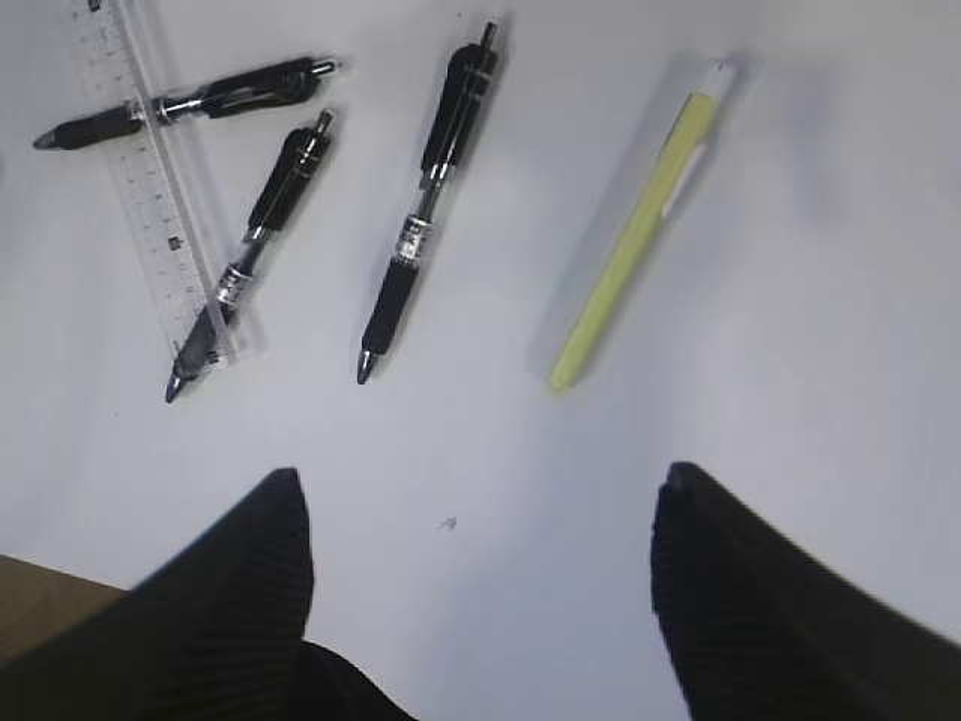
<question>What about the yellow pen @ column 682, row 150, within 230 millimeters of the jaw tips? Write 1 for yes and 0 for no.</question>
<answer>1</answer>
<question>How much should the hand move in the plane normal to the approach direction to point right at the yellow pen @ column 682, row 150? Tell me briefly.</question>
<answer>Move 72 millimeters right and 26 millimeters up.</answer>
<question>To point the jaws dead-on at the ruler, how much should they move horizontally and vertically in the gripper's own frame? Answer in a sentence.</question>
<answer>The horizontal and vertical correction to target the ruler is 139 millimeters left and 3 millimeters up.</answer>
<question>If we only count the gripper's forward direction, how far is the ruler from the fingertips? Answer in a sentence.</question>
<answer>Ignoring sideways offset, the ruler is ahead of the fingertips along the gripper's axis by 225 millimeters.</answer>
